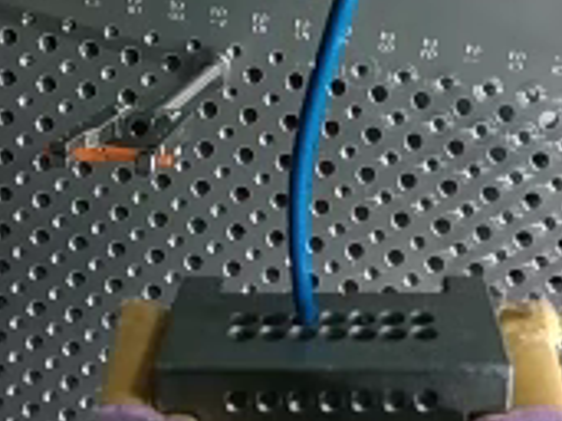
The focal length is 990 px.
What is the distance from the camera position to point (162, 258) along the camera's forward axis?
0.508m

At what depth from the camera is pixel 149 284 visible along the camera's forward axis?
0.511 m

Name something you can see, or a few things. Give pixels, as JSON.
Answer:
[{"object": "cable", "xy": [313, 116]}, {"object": "connector", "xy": [330, 343]}]

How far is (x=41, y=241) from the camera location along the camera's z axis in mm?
514

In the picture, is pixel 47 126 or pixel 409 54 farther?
pixel 47 126

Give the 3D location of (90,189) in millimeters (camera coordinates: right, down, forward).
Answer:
(-95, -11, 498)

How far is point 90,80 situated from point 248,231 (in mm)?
106

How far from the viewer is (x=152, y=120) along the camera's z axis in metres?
0.358

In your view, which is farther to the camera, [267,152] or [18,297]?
[18,297]

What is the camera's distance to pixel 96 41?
18.67 inches

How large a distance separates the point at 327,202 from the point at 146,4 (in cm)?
12.7

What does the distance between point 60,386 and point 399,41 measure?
0.845 ft

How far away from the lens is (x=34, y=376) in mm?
540

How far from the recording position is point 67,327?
525 millimetres

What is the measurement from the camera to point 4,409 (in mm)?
547

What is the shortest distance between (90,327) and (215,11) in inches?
7.06

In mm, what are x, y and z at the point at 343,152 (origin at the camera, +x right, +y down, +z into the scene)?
(30, -28, 476)
